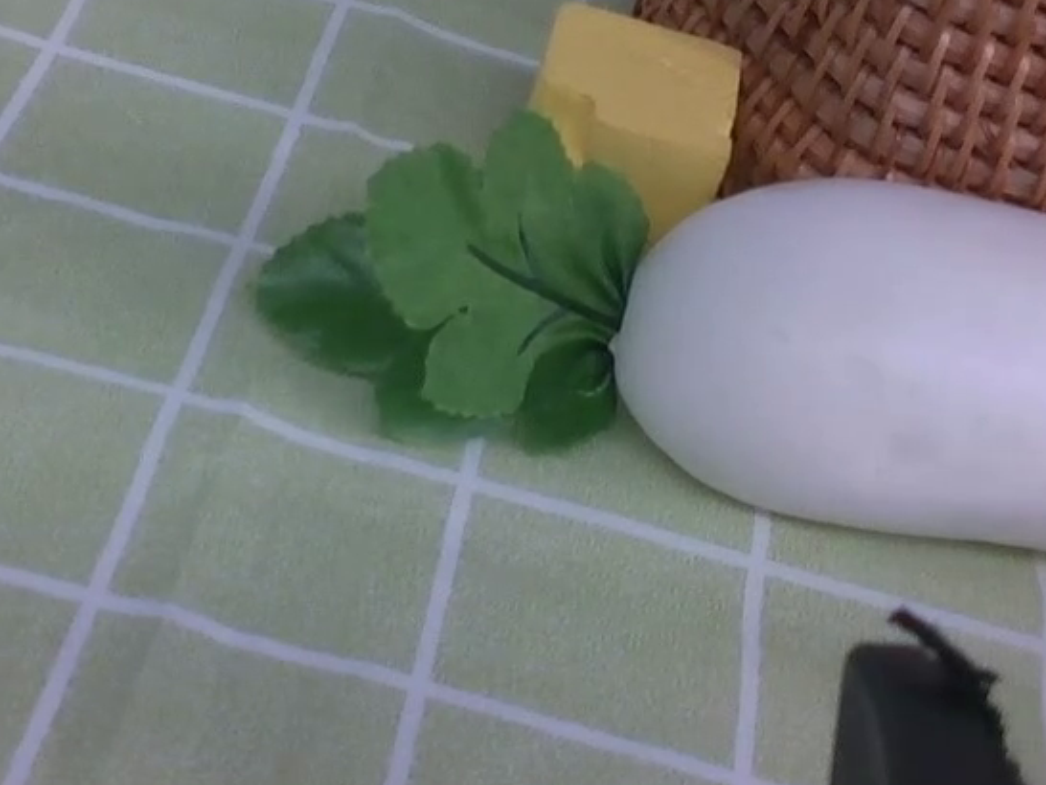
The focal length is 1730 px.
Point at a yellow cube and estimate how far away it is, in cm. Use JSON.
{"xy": [636, 81], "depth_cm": 28.9}
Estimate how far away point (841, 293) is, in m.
0.25
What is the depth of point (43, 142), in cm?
29.7
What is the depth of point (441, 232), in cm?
26.3
